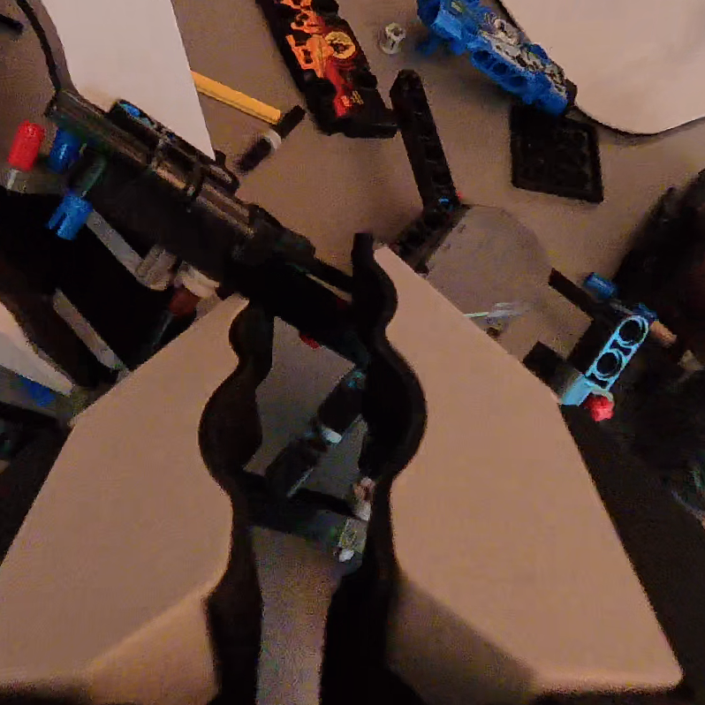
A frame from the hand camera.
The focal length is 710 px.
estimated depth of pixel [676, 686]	6.5 centimeters
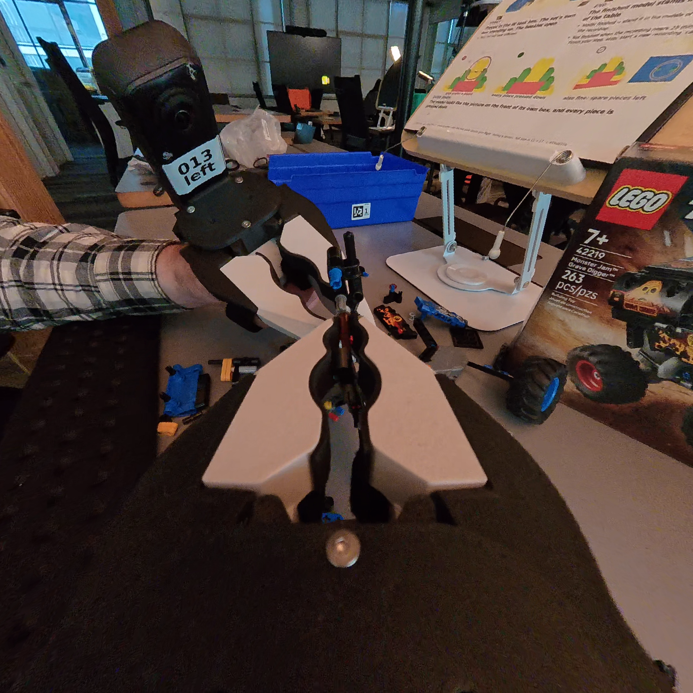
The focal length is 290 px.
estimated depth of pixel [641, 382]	22.1 centimeters
